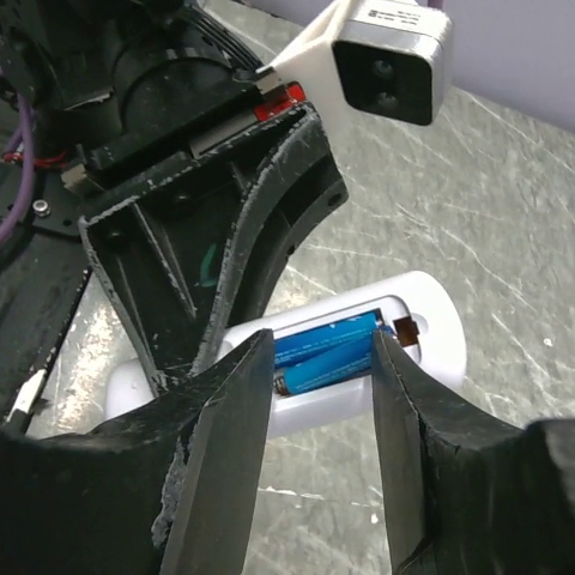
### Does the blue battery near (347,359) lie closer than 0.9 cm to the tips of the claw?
no

